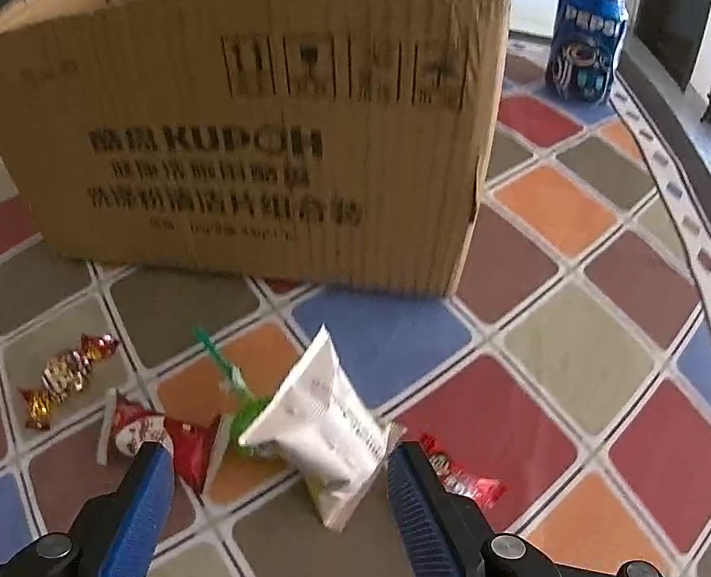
Which is further into the scene, point (x=40, y=143) or point (x=695, y=390)? Answer: point (x=695, y=390)
What's the depth of point (x=319, y=316) in this frame? Answer: 23.7 centimetres
Tell me the distance from the viewpoint to point (x=664, y=104). Answer: 40.3 centimetres
Find the distance between point (x=202, y=209) and the camera. Answer: 21.0 centimetres
How far does the camera sit from point (x=303, y=218)? Answer: 20.7 centimetres
If I drew a straight line from point (x=303, y=218) to point (x=504, y=433), how long would it be? Answer: 12.7 centimetres
